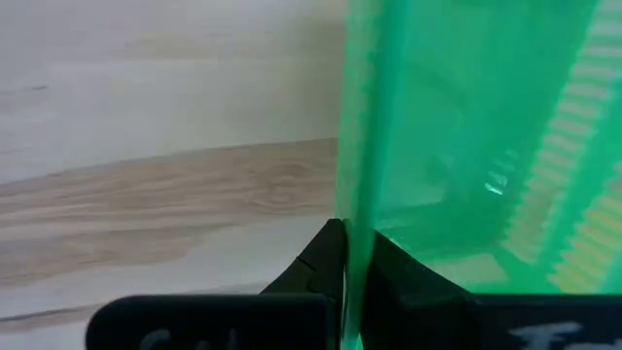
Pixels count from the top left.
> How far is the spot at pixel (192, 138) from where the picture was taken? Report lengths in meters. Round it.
0.16 m.
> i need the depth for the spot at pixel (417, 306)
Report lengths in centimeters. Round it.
5 cm.
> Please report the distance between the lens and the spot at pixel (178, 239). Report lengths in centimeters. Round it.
18 cm.
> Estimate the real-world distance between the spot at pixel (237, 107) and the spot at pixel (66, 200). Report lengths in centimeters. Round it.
10 cm.
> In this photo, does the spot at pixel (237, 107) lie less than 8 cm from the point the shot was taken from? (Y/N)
N.
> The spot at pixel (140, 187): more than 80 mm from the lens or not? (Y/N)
Y.
